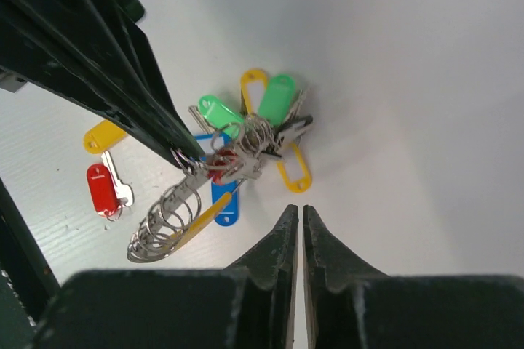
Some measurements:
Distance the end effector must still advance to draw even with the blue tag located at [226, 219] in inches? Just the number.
2.6
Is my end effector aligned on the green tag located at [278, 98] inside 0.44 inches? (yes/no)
No
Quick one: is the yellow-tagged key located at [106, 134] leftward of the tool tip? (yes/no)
Yes
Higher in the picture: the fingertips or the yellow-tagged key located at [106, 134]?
The yellow-tagged key located at [106, 134]
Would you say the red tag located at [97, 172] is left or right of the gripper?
left
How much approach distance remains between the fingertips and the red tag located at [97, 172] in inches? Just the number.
3.9
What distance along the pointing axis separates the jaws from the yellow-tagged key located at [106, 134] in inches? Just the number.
4.7
